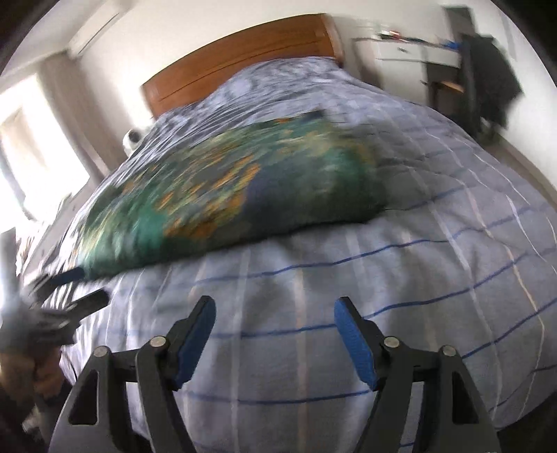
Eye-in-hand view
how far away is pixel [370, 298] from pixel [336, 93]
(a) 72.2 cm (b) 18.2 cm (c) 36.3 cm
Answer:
(a) 72.2 cm
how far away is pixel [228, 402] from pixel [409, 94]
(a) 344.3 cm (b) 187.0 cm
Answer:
(b) 187.0 cm
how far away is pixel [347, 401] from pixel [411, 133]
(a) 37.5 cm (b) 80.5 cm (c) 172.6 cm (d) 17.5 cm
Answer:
(a) 37.5 cm
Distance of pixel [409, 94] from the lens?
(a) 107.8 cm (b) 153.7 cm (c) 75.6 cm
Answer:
(a) 107.8 cm
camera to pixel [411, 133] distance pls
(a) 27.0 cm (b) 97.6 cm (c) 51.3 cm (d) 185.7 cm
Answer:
(a) 27.0 cm
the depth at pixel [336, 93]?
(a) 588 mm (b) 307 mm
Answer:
(a) 588 mm
